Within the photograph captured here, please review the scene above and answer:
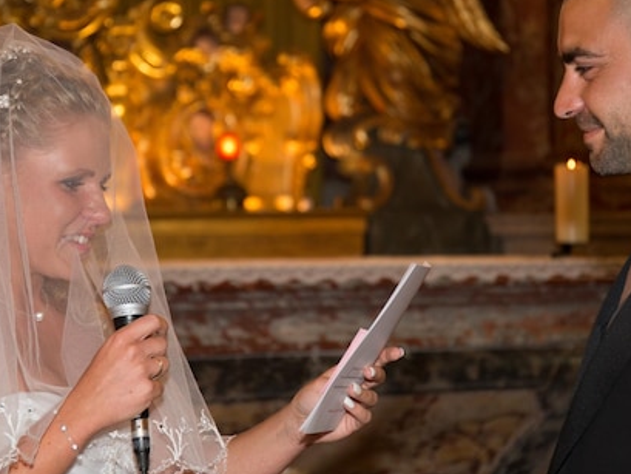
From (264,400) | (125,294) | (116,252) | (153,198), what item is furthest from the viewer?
(153,198)

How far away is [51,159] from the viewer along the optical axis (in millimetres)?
2747

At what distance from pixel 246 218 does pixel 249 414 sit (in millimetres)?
1808

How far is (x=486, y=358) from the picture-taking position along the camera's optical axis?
533 cm

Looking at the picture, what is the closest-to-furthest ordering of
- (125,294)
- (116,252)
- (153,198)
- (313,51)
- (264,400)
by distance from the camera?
(125,294) < (116,252) < (264,400) < (153,198) < (313,51)

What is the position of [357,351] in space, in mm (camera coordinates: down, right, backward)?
(212, 78, -2610)

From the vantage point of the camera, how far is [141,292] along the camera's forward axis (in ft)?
8.14

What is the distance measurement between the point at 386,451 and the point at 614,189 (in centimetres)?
236

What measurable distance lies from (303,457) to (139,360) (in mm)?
2682

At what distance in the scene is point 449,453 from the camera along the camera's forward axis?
5.31m

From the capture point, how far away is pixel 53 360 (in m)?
2.86

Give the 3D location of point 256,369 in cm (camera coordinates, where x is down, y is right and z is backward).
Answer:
(48, -21, -504)

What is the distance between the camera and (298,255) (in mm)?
6807

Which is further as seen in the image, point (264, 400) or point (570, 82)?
point (264, 400)

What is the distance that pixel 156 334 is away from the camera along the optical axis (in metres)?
2.52

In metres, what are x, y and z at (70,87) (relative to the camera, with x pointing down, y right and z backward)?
(-0.30, -0.49, -2.80)

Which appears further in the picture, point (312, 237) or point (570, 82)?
point (312, 237)

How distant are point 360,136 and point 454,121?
57 cm

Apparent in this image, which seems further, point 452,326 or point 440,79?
point 440,79

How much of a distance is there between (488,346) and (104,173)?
2.75m

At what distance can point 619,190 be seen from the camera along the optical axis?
6.97 m

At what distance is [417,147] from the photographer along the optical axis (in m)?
7.32

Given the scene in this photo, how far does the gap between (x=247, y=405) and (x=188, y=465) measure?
2212mm
